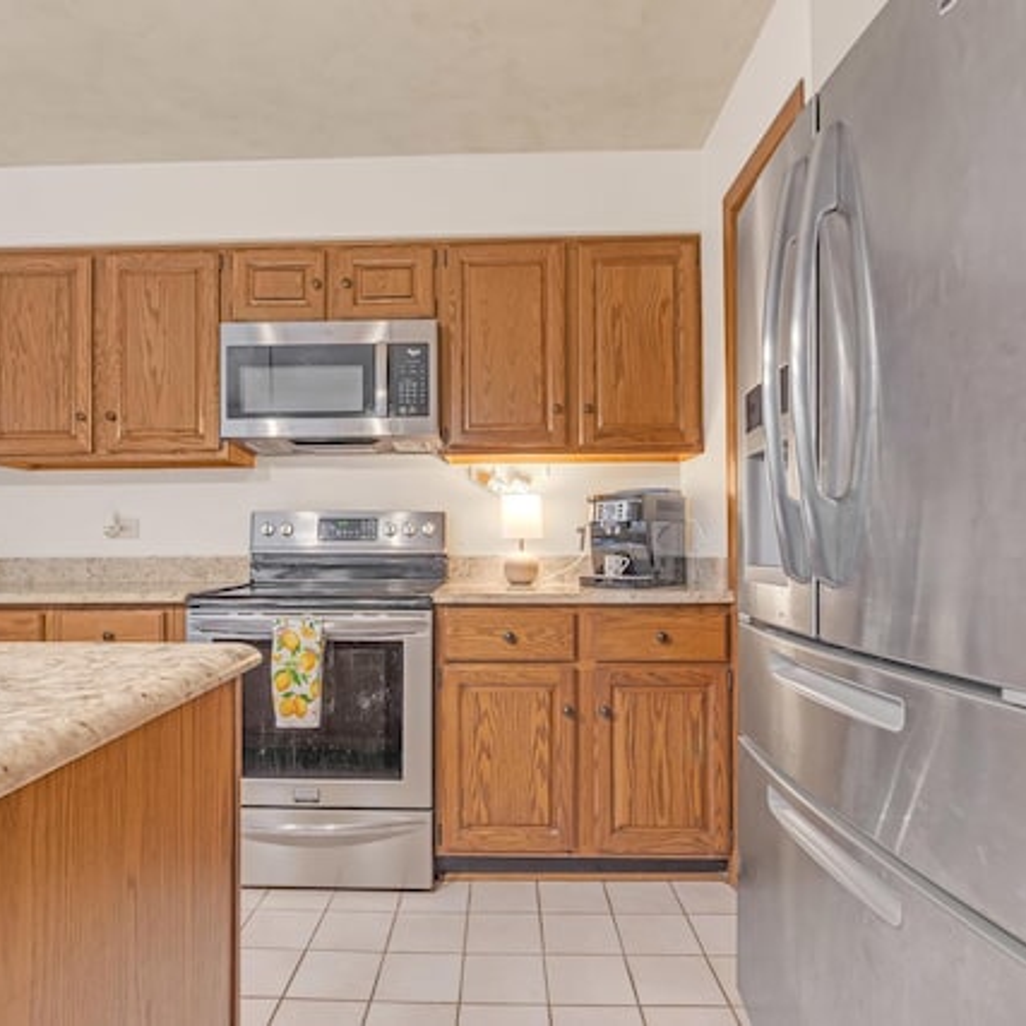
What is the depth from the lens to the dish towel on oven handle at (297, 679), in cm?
248.6
